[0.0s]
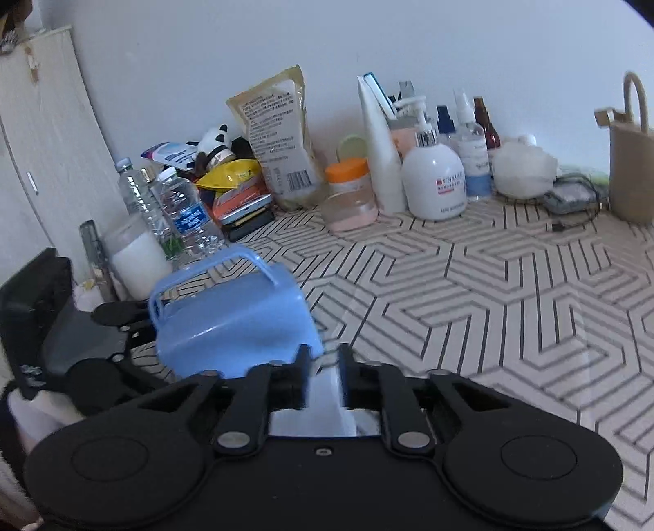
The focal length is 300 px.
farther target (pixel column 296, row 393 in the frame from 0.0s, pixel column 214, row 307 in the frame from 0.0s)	Pixel column 214, row 307 in the frame from 0.0s.
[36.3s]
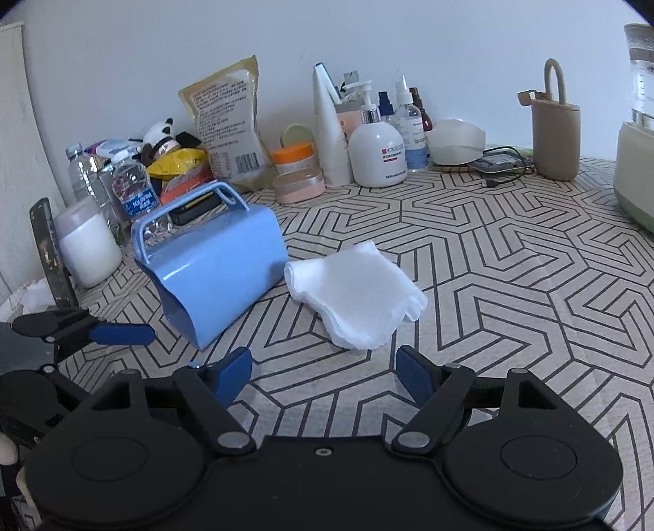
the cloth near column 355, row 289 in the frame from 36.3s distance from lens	19.3 cm.
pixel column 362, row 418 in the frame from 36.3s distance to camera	13.9 cm.
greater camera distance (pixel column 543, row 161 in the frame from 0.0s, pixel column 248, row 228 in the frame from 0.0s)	Pixel column 248, row 228 in the frame from 0.0s.
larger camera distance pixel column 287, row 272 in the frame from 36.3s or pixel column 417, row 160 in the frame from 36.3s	Pixel column 417, row 160 in the frame from 36.3s.
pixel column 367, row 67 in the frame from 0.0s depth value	39.4 cm.
